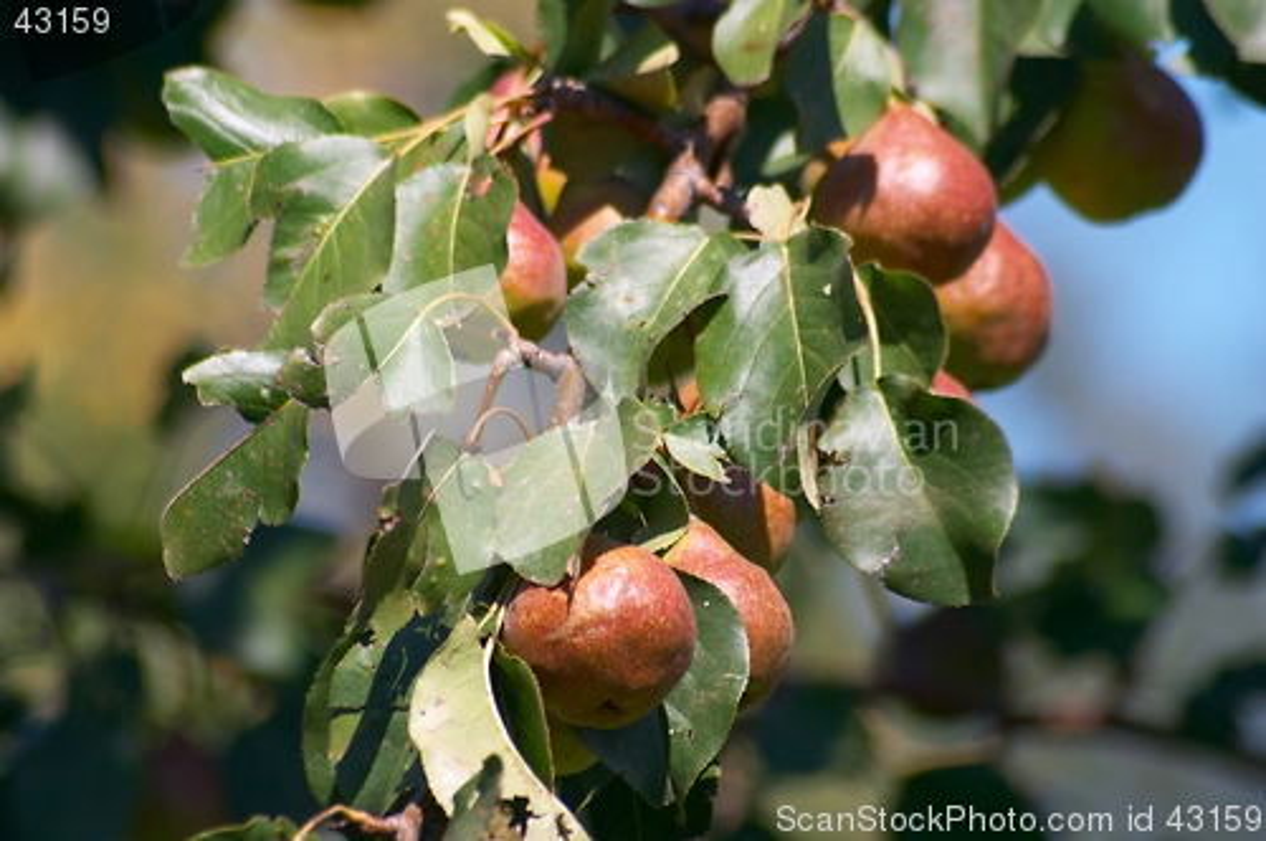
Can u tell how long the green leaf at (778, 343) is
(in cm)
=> 8.4
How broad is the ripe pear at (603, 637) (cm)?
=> 5.4
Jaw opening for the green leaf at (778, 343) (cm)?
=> 4.6
